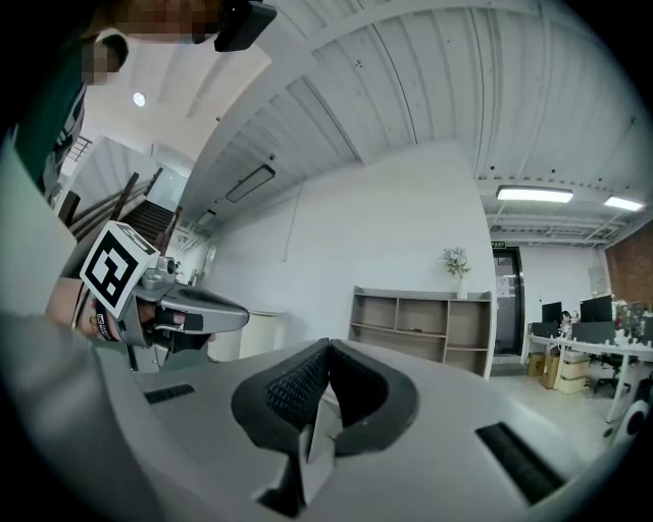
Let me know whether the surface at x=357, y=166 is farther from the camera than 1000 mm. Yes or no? yes
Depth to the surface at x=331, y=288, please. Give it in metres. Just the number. 1.95
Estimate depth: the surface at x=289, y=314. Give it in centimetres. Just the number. 224
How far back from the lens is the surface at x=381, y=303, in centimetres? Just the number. 152
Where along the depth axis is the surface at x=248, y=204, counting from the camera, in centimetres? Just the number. 427
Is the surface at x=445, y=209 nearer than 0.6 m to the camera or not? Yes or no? no
